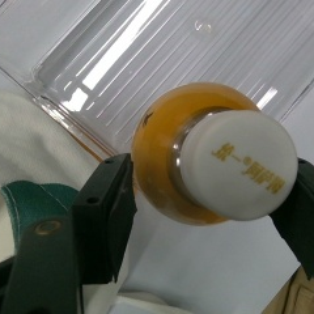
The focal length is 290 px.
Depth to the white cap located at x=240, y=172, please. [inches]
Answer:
2.8 in.
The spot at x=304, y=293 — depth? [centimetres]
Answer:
33.2 cm.
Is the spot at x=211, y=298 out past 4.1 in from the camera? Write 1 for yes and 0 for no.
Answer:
1
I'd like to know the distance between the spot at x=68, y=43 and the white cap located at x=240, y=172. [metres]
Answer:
0.200 m.
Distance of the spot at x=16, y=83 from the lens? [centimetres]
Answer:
22.5 cm.
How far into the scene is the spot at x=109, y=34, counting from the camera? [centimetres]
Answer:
22.7 cm.
